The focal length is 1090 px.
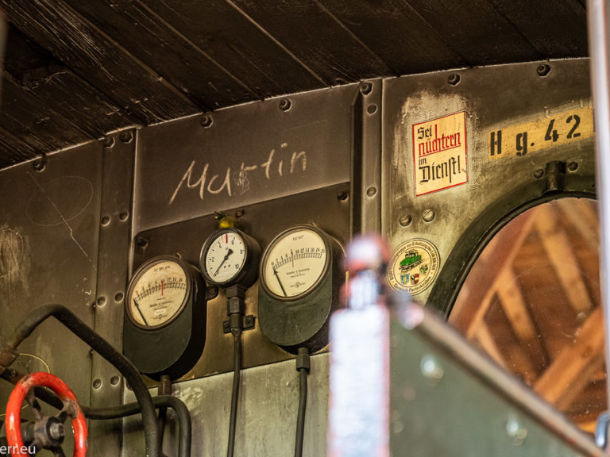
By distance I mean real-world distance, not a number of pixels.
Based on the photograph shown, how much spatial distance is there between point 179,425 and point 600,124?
1.82 meters

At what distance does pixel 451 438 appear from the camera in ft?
2.87

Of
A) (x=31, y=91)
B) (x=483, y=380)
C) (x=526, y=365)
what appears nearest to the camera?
(x=483, y=380)

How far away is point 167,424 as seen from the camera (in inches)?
110

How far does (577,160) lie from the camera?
2432 millimetres

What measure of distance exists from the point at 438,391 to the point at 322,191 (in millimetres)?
1909

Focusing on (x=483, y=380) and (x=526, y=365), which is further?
(x=526, y=365)

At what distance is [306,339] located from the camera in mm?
2619

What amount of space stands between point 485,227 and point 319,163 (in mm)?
508

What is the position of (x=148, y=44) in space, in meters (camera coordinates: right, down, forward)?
(-0.39, -0.46, 2.71)

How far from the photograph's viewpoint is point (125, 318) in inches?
116

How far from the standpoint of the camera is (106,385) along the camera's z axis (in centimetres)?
286

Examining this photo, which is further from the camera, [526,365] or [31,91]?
[31,91]

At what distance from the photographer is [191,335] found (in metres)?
2.78

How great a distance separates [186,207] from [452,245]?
0.81 metres

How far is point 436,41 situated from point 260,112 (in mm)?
565

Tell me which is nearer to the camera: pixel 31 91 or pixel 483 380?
pixel 483 380

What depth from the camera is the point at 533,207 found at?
246 cm

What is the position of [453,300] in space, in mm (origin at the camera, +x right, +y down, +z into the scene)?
(337, 163, 2472)

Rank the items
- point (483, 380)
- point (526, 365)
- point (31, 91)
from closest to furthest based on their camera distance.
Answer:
point (483, 380) < point (526, 365) < point (31, 91)

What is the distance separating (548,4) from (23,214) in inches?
64.8

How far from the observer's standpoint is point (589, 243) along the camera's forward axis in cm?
239

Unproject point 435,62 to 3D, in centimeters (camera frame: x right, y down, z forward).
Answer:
(32, -41, 268)
